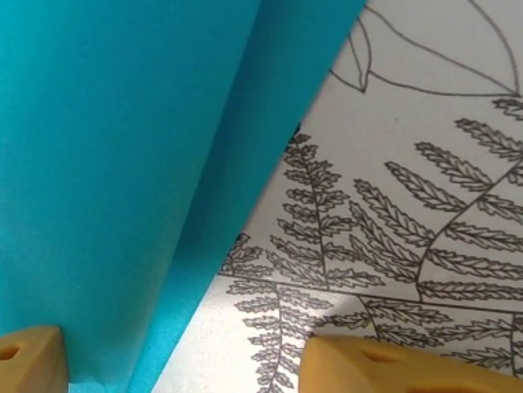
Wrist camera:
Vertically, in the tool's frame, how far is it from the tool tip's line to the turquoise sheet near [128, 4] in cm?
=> up: 5.8 cm
